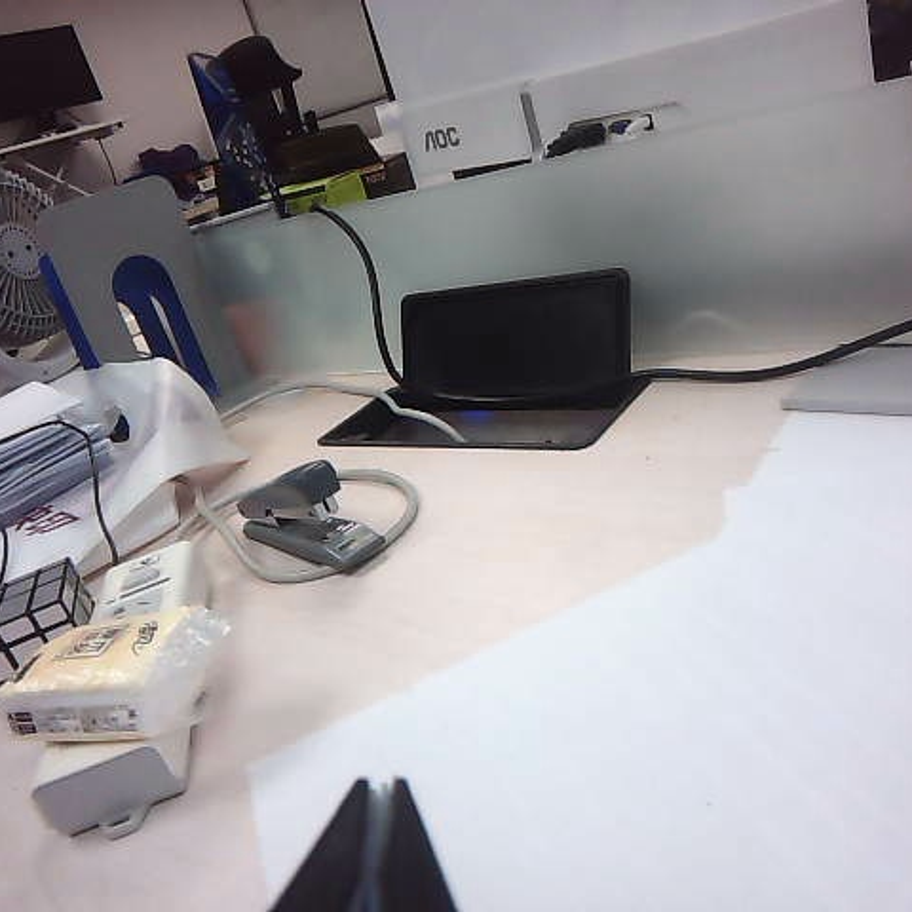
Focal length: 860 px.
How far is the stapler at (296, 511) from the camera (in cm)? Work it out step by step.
True size ~ 6.9 cm
Edge pixels: (274, 479), (337, 569)
Size in the image = sqrt((337 - 274)**2 + (569 - 479)**2) = 110 px
Distance = focal length * true size / size in the image = 860 * 6.9 / 110 = 53.9 cm
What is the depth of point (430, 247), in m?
0.747
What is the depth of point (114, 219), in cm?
83.8
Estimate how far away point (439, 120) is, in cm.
94.3
